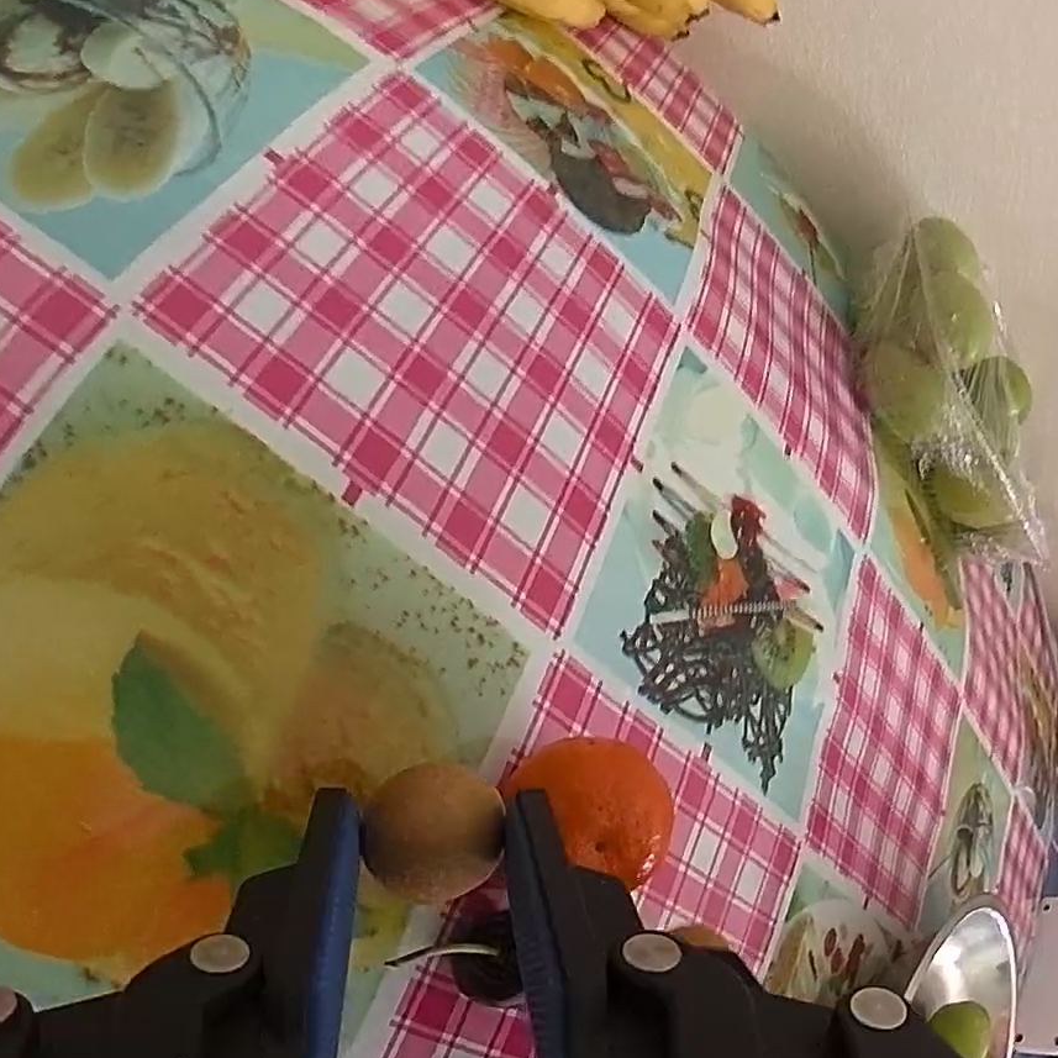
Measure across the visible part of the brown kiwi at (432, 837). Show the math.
True size ≈ 2.6 cm
Endpoints: (432, 762), (432, 904)
Apparent size = 904 - 762 = 142 px
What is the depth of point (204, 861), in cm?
13.0
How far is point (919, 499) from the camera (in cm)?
33.0
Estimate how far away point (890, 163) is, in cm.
29.7
